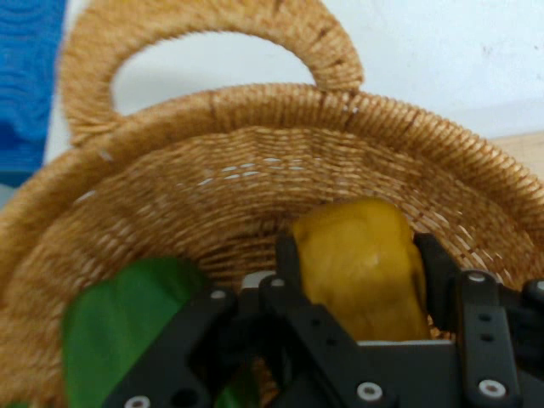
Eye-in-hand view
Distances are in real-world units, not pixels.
- distance pixel 303,187 and pixel 99,229
No need to be exact.
- About 10cm, straight-line.
- Locate the yellow fruit and estimate the distance from the camera (cm).
- 361,264, 17cm
- Please tell me the depth of the wicker basket near 256,144 as seen from the camera. No need to be exact.
- 22cm from the camera.
- Which is farther away in this picture, pixel 91,359 or pixel 149,206?
- That would be pixel 149,206.
